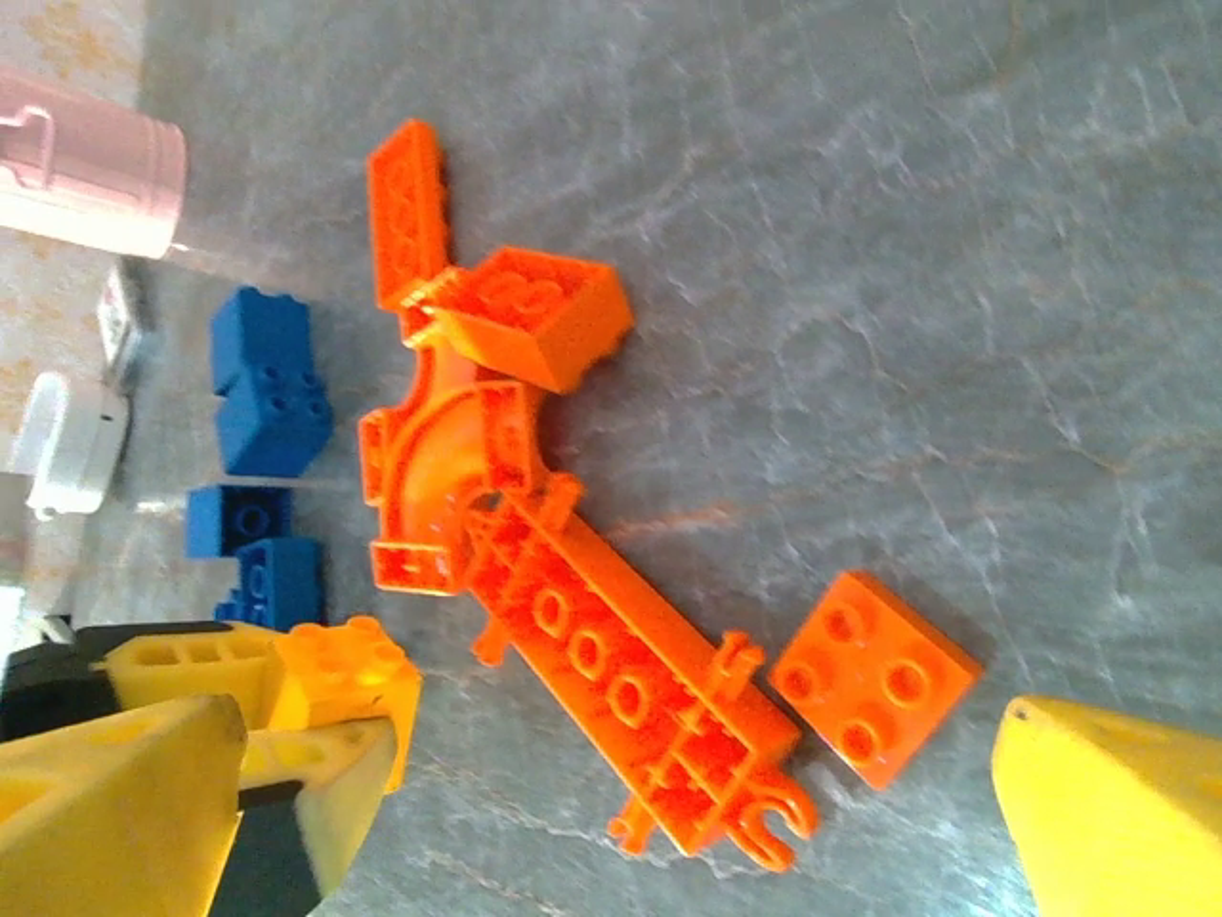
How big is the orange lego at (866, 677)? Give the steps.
Actual span ≈ 3.2 cm
Edges: (820, 734), (917, 616)
Span in pixels = sqrt((917 - 820)^2 + (734 - 616)^2) = 153 px
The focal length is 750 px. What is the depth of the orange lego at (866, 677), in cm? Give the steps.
Depth = focal length * actual span / span in pixels = 750 * 3.2 / 153 = 15.7 cm
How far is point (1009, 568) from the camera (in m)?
0.143
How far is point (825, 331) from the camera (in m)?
0.172
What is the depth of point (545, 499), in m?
0.195
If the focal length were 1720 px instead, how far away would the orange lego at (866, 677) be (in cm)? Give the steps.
Depth = focal length * actual span / span in pixels = 1720 * 3.2 / 153 = 36.0 cm
